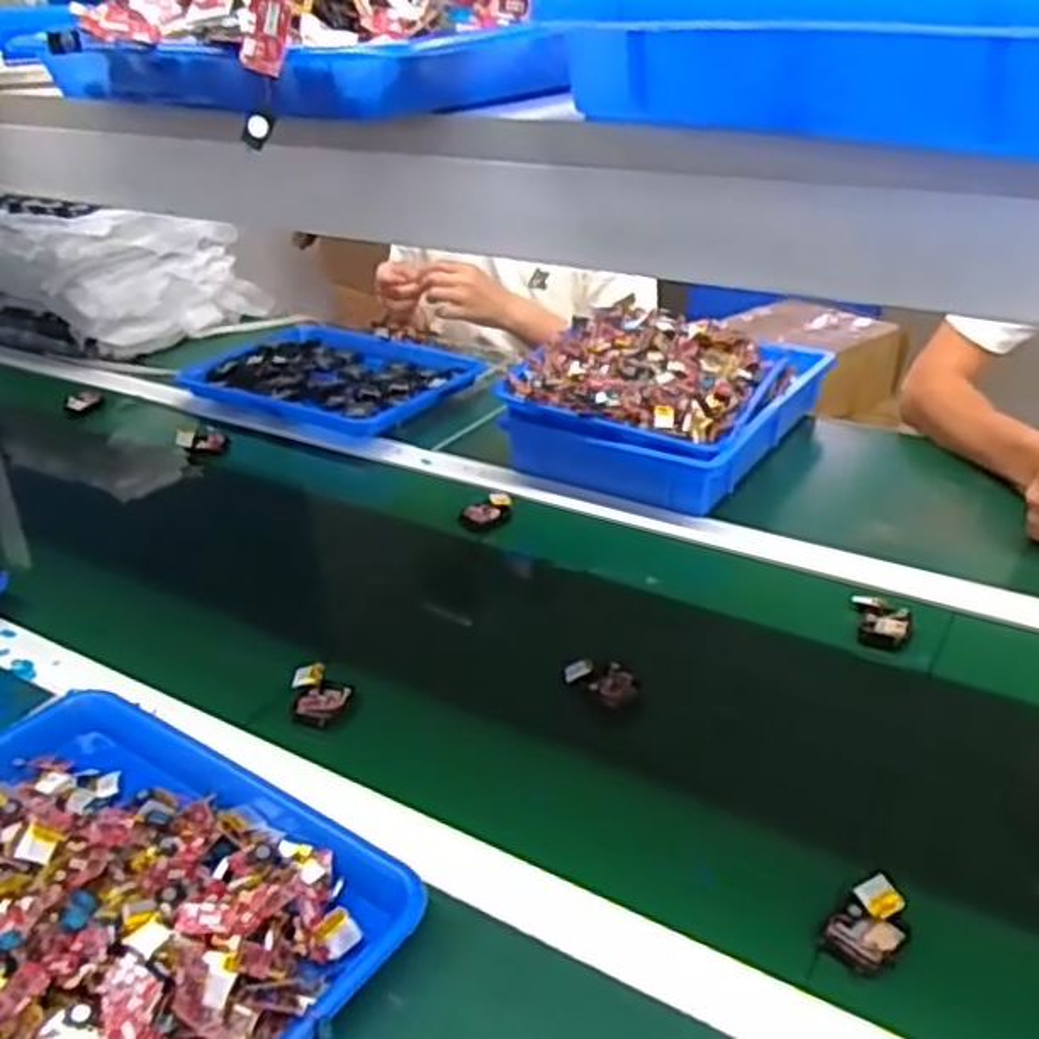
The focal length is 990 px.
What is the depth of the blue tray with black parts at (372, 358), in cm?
126.5
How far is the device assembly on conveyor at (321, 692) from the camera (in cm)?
73.2
